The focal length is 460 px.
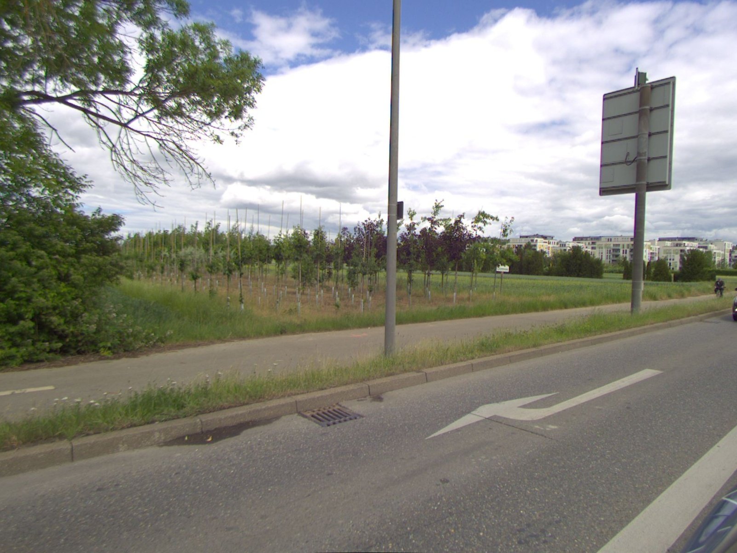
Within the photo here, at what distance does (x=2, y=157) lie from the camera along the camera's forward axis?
895 cm

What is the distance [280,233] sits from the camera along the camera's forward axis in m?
19.1

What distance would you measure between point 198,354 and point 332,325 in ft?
17.5

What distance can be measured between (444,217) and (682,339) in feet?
69.2

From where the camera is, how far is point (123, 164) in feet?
39.2

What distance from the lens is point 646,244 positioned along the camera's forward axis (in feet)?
48.8

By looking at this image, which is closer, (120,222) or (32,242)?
(32,242)

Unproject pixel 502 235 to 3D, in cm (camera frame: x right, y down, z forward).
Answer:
(781, -229, 2654)

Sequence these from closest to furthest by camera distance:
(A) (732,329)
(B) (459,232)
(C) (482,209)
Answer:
(A) (732,329) < (B) (459,232) < (C) (482,209)

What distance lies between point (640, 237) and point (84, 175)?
16.0m

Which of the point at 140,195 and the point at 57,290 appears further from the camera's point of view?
the point at 140,195

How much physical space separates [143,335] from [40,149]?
4.97 m

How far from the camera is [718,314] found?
15354mm

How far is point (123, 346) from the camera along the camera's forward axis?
9.63 metres

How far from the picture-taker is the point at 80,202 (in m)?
8.97

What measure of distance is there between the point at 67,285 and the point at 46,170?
99.6 inches

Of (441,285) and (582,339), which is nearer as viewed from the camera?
(582,339)

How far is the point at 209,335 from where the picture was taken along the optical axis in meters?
11.5

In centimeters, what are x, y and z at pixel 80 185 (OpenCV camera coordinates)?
(-663, -201, 1054)

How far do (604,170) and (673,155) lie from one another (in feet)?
6.85

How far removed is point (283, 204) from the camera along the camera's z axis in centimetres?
1926

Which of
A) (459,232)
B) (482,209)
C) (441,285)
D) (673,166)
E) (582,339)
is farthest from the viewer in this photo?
(441,285)

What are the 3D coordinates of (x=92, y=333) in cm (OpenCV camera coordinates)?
(-571, 114, 951)
